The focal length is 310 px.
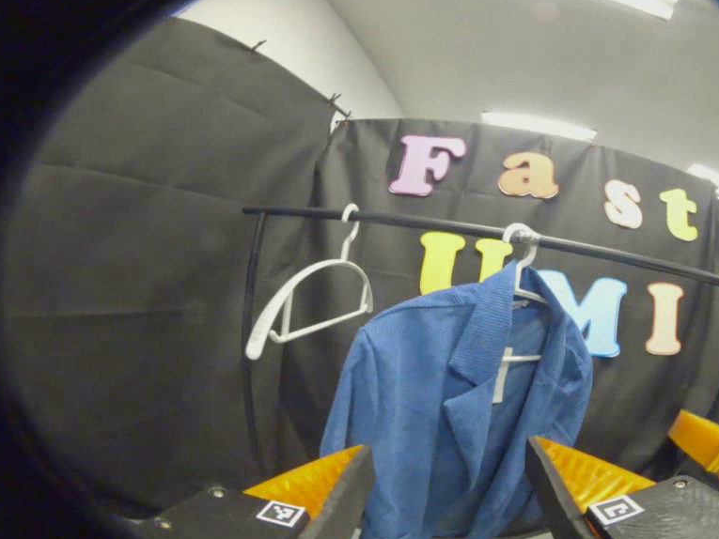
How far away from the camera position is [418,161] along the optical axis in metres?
1.12

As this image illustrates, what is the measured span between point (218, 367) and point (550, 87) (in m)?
2.85

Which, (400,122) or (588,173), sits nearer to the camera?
(588,173)

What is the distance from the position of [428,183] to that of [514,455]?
1.05 metres

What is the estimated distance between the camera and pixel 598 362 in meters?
0.73

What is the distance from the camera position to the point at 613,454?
0.64 m

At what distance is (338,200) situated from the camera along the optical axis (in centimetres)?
119.8

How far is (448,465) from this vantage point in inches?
12.10

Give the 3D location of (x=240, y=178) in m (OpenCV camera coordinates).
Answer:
(-0.444, -0.364, 0.976)

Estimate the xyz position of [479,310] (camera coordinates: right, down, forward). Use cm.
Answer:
(12.7, 4.9, 29.8)

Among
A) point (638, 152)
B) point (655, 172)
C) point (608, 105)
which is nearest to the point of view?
point (655, 172)

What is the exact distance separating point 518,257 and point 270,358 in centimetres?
104.7

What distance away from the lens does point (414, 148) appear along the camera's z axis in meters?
1.13

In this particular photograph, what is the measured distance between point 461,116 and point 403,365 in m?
2.75

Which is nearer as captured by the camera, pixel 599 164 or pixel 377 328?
pixel 377 328

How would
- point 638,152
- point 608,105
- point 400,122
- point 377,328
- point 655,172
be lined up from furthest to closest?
point 638,152
point 608,105
point 400,122
point 655,172
point 377,328

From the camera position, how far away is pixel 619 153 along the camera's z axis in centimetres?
76.9

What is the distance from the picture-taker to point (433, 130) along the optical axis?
1.12 metres

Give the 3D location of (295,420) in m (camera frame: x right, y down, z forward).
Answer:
(-0.329, 0.738, 1.171)

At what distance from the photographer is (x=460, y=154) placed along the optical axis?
106.4 centimetres

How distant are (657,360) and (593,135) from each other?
2.40 metres

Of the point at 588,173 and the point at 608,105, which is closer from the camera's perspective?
the point at 588,173

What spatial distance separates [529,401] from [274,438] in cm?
117.0
